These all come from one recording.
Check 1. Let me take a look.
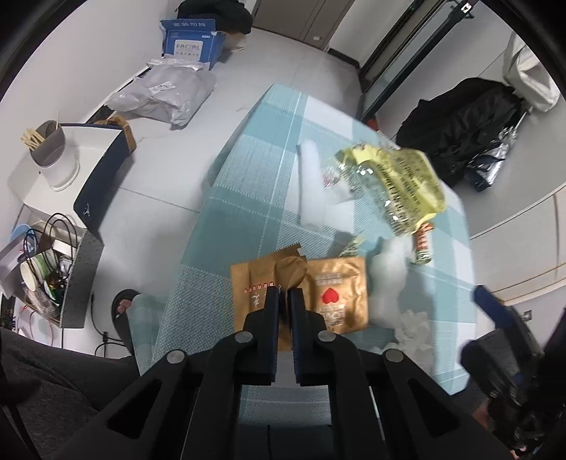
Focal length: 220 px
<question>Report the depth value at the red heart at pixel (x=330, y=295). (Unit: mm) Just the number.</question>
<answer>165</answer>
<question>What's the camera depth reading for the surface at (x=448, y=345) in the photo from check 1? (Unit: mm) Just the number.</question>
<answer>212</answer>
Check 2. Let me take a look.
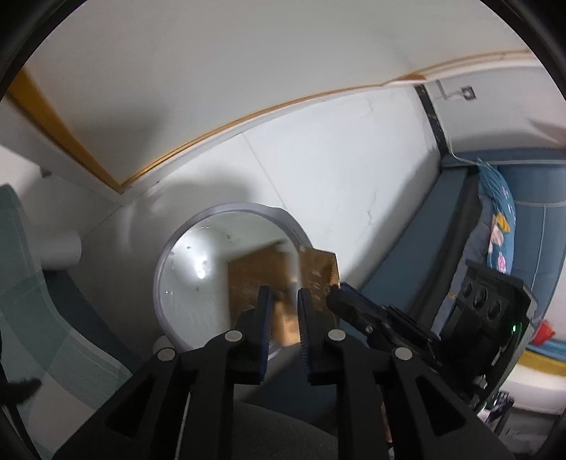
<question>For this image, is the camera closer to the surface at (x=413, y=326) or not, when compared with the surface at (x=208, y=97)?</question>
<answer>yes</answer>
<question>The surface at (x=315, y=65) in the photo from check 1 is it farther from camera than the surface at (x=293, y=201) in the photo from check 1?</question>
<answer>yes</answer>
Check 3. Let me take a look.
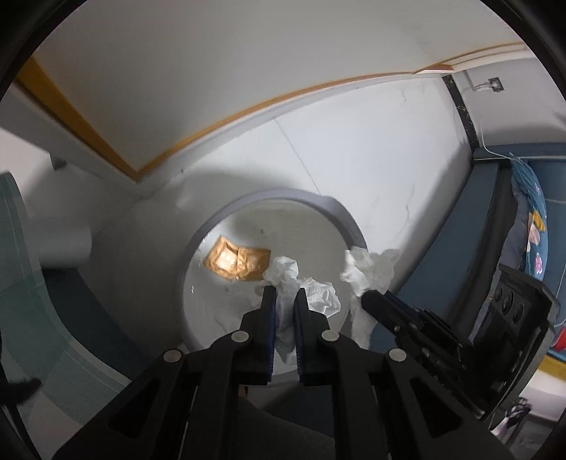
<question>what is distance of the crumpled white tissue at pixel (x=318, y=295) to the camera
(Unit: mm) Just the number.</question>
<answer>126</answer>
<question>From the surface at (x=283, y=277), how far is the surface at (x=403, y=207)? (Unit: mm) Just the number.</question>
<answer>454</answer>
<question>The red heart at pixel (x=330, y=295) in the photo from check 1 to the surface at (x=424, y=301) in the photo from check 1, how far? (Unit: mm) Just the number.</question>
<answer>149</answer>
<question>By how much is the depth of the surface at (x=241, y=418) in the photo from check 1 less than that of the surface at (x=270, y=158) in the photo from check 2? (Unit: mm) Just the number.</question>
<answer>344</answer>
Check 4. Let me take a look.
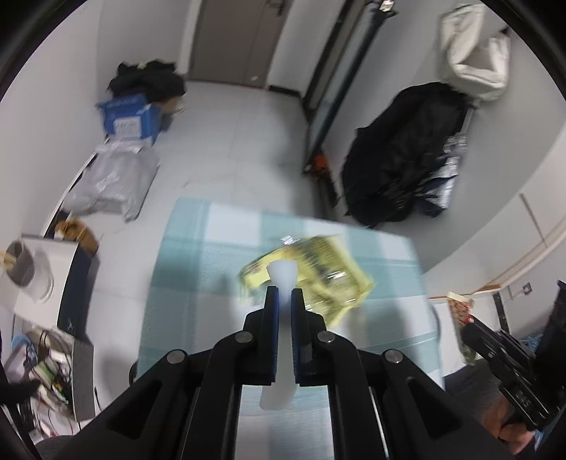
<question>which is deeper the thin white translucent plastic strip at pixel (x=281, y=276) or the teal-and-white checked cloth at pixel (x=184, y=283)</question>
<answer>teal-and-white checked cloth</answer>
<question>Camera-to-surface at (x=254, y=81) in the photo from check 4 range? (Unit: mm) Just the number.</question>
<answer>1822</answer>
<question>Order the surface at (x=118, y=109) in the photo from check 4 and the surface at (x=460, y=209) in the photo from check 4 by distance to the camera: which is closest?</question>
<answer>surface at (x=460, y=209) in the photo from check 4</answer>
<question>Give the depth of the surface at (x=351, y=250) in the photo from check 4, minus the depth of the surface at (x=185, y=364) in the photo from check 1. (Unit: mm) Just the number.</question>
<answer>281</answer>
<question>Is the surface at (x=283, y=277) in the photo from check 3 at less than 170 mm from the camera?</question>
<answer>yes</answer>
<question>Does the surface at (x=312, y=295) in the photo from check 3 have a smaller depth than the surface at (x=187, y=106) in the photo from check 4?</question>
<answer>yes</answer>
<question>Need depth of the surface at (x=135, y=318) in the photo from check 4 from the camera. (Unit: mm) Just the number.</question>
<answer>524</answer>
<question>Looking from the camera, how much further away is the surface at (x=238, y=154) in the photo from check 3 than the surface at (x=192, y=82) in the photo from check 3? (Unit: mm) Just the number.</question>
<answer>178</answer>
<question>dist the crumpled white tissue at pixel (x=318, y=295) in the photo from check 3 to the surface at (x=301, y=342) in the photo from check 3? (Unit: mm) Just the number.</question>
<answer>49</answer>
